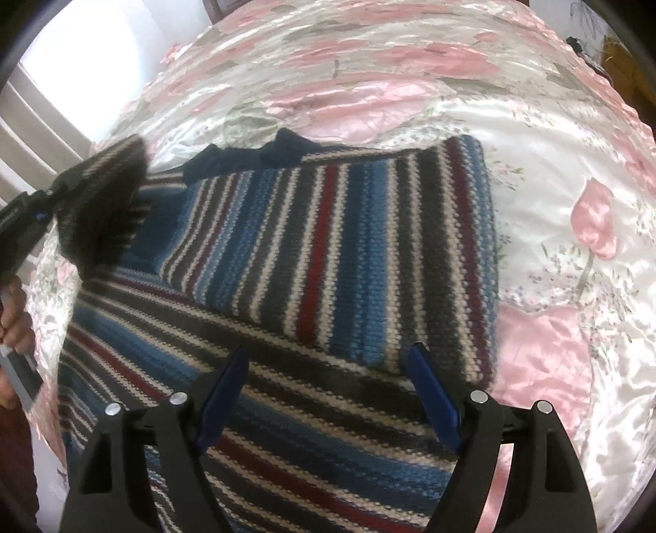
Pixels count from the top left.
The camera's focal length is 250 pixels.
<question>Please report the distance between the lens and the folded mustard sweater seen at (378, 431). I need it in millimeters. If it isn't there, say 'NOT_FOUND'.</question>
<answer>NOT_FOUND</answer>
<question>striped knitted sweater visible?</question>
<answer>yes</answer>
